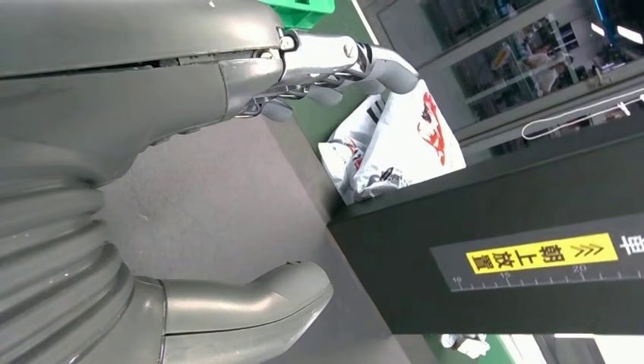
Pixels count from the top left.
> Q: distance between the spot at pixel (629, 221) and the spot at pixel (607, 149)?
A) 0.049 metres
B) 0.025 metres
A)
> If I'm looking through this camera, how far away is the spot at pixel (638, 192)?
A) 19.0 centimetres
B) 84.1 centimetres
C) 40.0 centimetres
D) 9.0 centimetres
A)
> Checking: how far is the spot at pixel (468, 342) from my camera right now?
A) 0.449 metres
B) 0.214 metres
A)
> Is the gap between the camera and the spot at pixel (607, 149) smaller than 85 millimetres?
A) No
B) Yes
A)
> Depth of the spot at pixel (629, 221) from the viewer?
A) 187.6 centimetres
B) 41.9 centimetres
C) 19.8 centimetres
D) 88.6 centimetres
C)
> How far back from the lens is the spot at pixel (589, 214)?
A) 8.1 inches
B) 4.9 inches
A)
